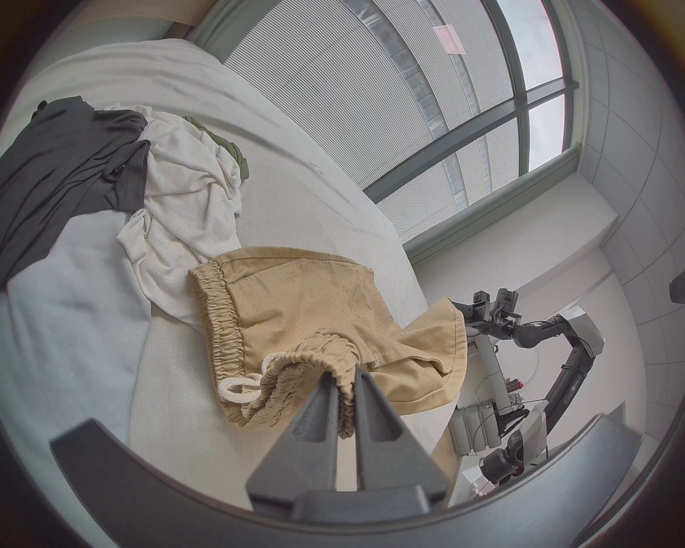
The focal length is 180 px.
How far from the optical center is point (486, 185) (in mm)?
1388

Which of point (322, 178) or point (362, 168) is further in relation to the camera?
point (362, 168)

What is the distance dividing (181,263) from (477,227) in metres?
2.32

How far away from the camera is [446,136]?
1.09 m

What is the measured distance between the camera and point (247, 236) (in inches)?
9.91

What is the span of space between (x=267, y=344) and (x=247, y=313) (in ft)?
0.12

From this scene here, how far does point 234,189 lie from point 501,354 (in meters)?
2.55

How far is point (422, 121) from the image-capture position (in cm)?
100.4

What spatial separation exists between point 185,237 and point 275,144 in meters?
0.46

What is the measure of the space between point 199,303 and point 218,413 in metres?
0.10

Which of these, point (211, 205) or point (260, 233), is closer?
point (211, 205)

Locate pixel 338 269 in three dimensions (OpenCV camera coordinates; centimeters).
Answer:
(-0.6, -0.9, 40.4)

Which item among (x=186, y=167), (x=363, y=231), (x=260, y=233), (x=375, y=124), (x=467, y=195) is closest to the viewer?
(x=186, y=167)

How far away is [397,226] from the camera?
1706 mm

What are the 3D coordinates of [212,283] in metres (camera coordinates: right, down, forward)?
(-0.124, 0.009, 0.155)

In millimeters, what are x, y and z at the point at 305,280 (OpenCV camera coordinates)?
(-60, 12, 310)

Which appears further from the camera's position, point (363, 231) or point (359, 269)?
point (363, 231)

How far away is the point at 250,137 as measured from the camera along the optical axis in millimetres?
367

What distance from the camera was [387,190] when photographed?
1.35 m

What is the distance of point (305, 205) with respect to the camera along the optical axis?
0.44 m

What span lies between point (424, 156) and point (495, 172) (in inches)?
31.99

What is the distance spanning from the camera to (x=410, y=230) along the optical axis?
70.14 inches

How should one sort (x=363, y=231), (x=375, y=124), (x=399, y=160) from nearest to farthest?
(x=363, y=231) < (x=375, y=124) < (x=399, y=160)
